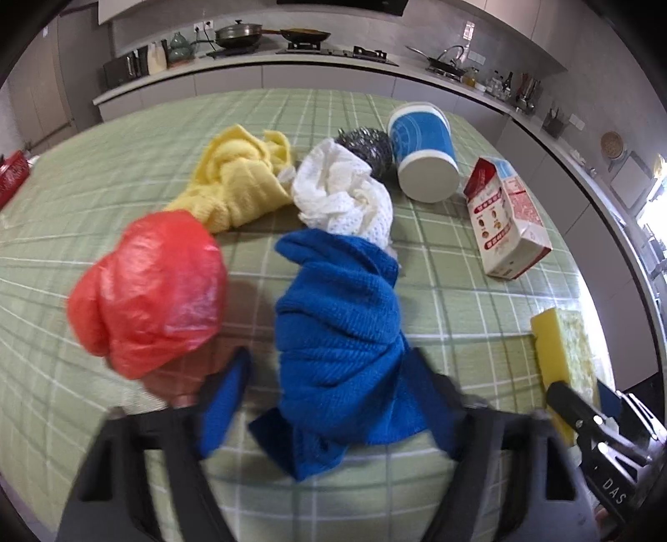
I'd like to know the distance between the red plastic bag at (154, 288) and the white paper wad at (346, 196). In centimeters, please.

The real-world distance between the red plastic bag at (154, 288) and the white paper wad at (346, 196) is approximately 11cm.

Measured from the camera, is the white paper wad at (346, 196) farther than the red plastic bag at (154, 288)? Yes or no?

Yes.

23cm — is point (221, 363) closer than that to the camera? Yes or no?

Yes.

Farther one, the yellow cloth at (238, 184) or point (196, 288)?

Depth comparison of the yellow cloth at (238, 184) and point (196, 288): the farther is the yellow cloth at (238, 184).

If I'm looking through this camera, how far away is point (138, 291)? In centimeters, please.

In camera coordinates, point (138, 291) has a depth of 8cm.

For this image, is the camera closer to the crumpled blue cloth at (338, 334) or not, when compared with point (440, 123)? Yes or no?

Yes.

